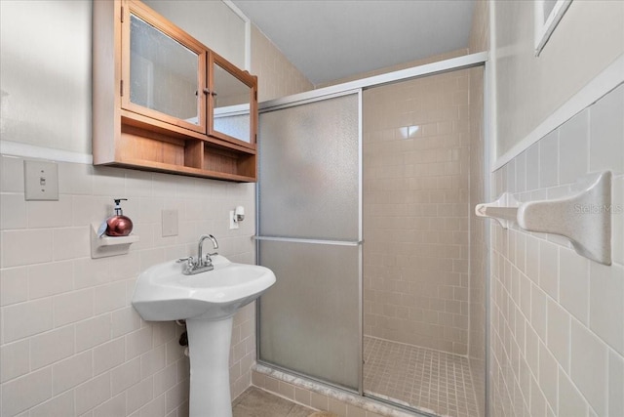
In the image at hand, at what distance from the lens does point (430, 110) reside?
2346 mm

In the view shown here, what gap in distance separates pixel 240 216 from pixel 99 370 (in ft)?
3.25

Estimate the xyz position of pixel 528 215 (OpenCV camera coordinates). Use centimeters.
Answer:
(30, 1, 37)

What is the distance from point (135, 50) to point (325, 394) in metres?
1.98

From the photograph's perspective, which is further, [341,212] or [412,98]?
[412,98]

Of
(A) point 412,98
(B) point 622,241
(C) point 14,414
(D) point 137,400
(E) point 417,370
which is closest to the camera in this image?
(B) point 622,241

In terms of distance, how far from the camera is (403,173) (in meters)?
2.44

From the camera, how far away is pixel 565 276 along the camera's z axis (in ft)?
1.59

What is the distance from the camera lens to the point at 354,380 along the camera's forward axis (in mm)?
1552

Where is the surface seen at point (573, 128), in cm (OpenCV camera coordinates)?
(44, -13, 44)

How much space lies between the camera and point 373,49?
7.64 ft

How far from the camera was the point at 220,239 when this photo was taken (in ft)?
5.41

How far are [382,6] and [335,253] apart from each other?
171cm

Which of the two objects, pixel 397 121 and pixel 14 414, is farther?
pixel 397 121

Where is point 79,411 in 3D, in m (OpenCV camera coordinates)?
(-0.88, 0.77, 1.01)

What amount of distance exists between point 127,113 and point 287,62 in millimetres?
1832

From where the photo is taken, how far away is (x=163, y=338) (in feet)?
4.34

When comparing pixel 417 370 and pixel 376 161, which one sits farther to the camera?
pixel 376 161

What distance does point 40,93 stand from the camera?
0.91 meters

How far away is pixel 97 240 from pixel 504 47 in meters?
1.69

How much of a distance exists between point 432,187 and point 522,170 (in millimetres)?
1645

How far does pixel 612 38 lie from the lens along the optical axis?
336mm

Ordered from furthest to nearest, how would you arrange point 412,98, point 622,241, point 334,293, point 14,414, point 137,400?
1. point 412,98
2. point 334,293
3. point 137,400
4. point 14,414
5. point 622,241
